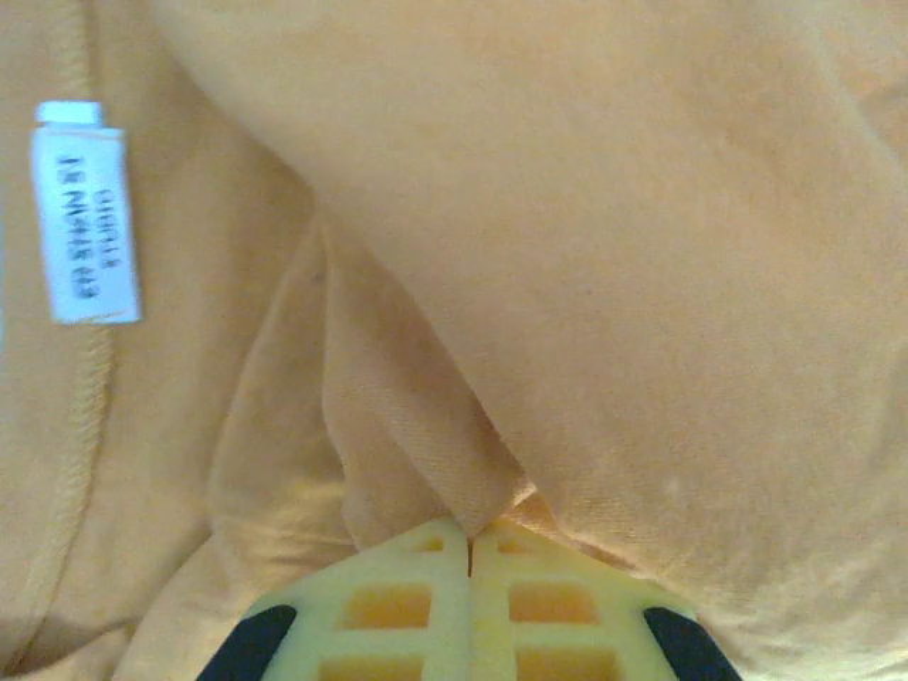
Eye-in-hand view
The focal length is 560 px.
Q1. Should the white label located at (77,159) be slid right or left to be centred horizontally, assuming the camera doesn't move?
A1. right

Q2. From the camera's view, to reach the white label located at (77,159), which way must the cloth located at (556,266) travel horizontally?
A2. left

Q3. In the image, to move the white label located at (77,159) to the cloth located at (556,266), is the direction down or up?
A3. down

